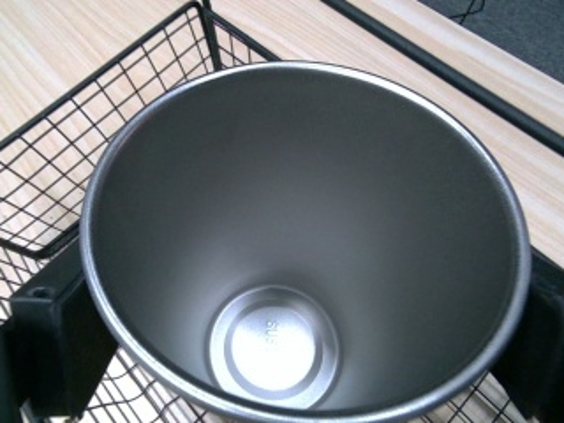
Are the camera and the spot at (556, 177) separated by more than 30 cm?
A: No B: Yes
-> A
Farther one, the spot at (557, 261) or the spot at (519, 101)?
A: the spot at (519, 101) B: the spot at (557, 261)
-> A
depth check: the spot at (140, 378) vs the spot at (399, 53), which is farther
A: the spot at (140, 378) B: the spot at (399, 53)
-> B
Is the spot at (20, 224) less than 9 cm away from where the picture was taken?
A: Yes B: No
-> B
Please tell me the depth of the spot at (252, 30) as seen from the camera.
A: 56.1 cm B: 26.7 cm
-> B
